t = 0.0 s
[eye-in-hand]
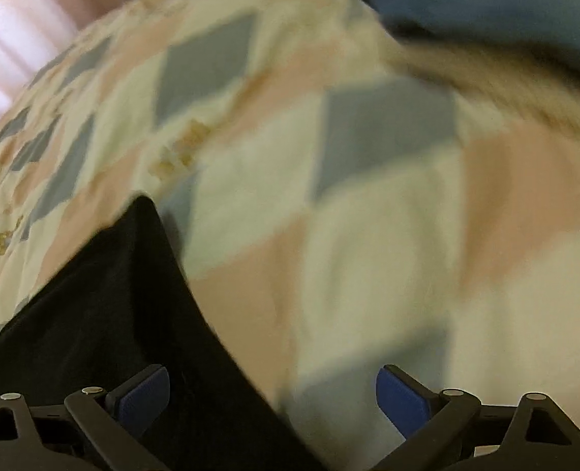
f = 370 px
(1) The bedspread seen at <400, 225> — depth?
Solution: 26 centimeters
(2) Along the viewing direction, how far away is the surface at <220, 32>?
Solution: 46 centimeters
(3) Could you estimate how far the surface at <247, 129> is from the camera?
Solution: 38 centimeters
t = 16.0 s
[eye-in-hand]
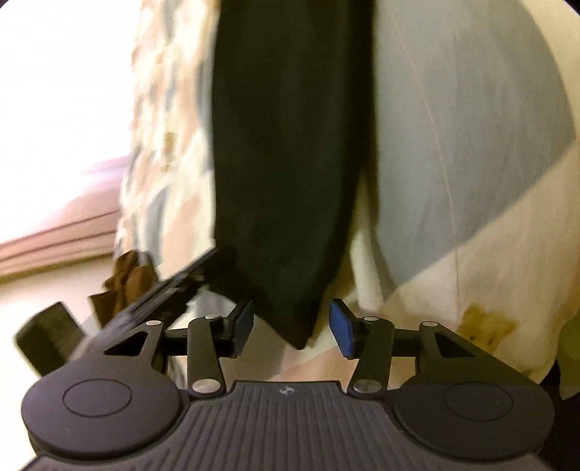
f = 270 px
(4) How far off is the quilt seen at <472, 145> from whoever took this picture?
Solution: 9 centimeters
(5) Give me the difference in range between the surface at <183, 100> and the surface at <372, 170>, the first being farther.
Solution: 26 centimeters
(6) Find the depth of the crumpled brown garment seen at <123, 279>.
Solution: 43 centimeters
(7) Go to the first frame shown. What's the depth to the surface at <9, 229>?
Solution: 50 centimeters
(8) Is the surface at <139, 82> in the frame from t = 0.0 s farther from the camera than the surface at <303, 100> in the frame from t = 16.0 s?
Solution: Yes
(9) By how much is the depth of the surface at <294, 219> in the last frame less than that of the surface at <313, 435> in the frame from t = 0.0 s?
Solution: 4 centimeters
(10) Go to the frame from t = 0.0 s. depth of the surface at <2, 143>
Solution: 74 centimeters
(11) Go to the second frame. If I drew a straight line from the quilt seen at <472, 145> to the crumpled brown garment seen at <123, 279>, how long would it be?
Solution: 52 centimeters
